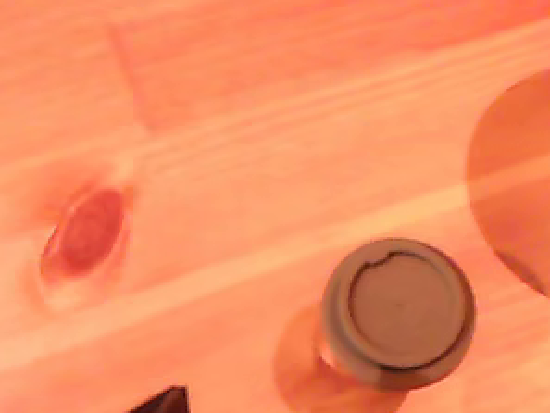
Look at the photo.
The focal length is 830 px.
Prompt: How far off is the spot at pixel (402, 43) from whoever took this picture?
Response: Roughly 10.6 inches.

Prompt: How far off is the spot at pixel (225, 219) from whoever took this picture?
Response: Roughly 9.6 inches.

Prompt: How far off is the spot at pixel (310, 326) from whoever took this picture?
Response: Roughly 9.1 inches.

